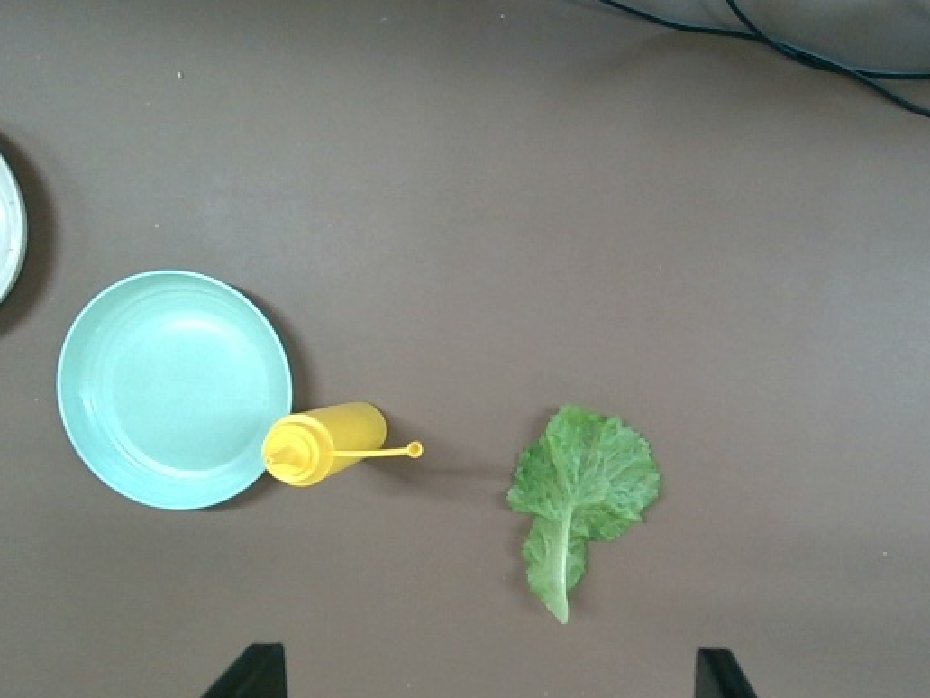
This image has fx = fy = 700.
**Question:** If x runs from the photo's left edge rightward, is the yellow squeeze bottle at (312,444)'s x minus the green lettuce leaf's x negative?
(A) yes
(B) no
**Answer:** A

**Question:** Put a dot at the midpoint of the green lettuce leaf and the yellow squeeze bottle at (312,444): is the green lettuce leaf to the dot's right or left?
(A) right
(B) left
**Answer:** A

